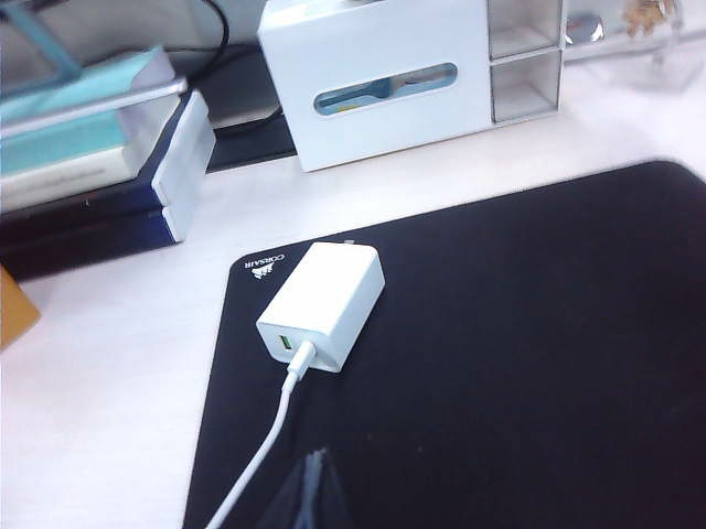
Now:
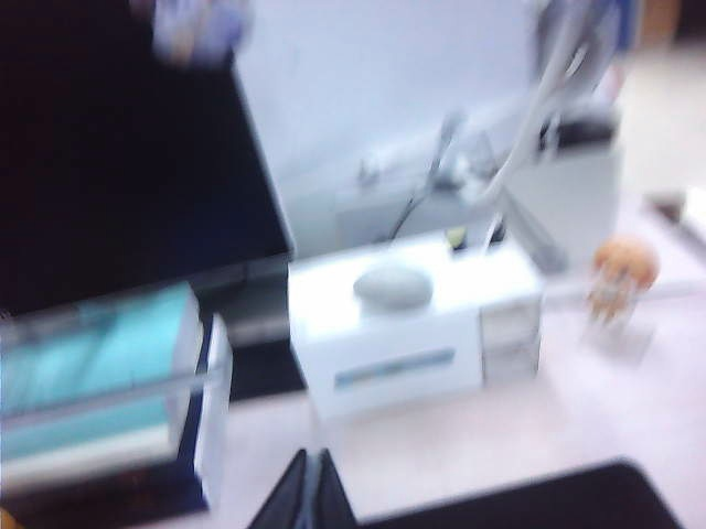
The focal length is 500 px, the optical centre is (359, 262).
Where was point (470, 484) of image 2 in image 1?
[470, 197]
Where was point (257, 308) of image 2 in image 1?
[241, 89]
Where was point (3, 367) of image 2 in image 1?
out of view
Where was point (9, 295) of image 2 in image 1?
out of view
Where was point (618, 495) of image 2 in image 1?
[652, 183]
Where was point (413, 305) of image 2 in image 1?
out of view
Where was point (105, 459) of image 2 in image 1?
[54, 179]
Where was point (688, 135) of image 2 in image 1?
out of view
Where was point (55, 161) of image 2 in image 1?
out of view
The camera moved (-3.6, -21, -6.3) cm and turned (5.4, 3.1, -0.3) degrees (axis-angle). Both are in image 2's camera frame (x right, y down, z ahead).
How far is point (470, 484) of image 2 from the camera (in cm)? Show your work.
Same point in image 1: (470, 197)
Lens distortion: small
With the camera's turn undone = (470, 197) rotated by (-5.4, -3.1, 0.3) degrees = (441, 245)
Shift in y = 245 - 484 = -239 px
Pixels from centre = 245 - 262 = -17 px
Depth = (focal length × move down - pixels from centre × move ahead) / shift = (500 × (-21) - (-17) × (-6.3)) / (-239) = (-10500 - 107.1) / (-239) = -10607.1 / (-239) = 44.4 cm
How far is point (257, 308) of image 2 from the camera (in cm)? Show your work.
Same point in image 1: (241, 89)
Lens distortion: small
With the camera's turn undone = (241, 89) rotated by (-5.4, -3.1, 0.3) degrees = (217, 138)
Shift in y = 138 - 308 = -170 px
Pixels from centre = 138 - 262 = -124 px
Depth = (focal length × move down - pixels from centre × move ahead) / shift = (500 × (-21) - (-124) × (-6.3)) / (-170) = (-10500 - 781.2) / (-170) = -11281.2 / (-170) = 66.4 cm
